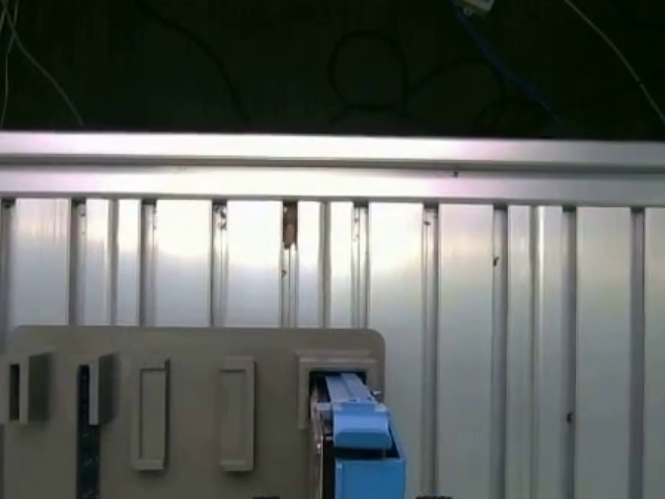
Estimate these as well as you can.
Prompt: Need to know the nearer one: point column 319, row 378 or point column 634, row 172.
Response: That's point column 319, row 378.

Prompt: Quick one: point column 2, row 409 nearer the lens than point column 573, row 277?
Response: yes

Prompt: depth of point column 325, row 110
Response: Close to 118.4 cm.

Prompt: Please report the distance between the lens and point column 9, row 252.
Response: It's 32.6 cm away.

Prompt: need distance point column 573, row 277 to point column 325, row 110
Response: ~90.7 cm

Prompt: Range to point column 605, row 415?
Response: Close to 32.9 cm.

